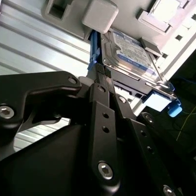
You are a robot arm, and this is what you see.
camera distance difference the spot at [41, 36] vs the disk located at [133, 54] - 70mm
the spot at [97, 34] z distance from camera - 273mm
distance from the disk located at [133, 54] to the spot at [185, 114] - 1413mm
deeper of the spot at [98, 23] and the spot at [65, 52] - the spot at [65, 52]
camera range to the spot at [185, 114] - 1523mm
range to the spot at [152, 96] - 223mm
